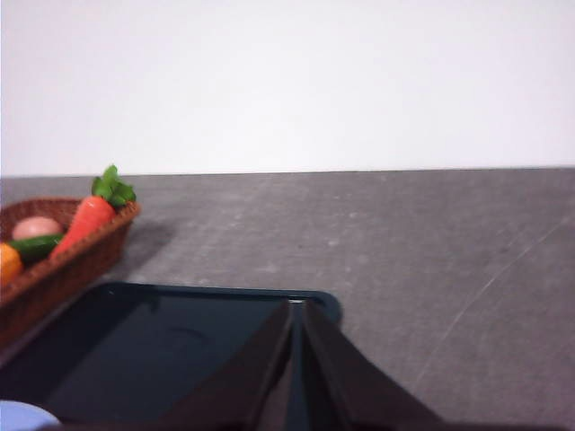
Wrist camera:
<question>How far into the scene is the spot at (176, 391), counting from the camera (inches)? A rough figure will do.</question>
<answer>12in</answer>
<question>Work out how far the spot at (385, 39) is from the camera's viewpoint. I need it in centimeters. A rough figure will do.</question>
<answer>63cm</answer>
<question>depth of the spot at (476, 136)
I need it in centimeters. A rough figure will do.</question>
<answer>67cm</answer>
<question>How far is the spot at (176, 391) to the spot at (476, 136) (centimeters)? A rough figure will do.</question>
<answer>59cm</answer>
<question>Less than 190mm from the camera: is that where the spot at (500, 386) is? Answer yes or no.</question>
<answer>no</answer>
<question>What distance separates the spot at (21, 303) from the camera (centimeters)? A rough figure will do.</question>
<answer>36cm</answer>
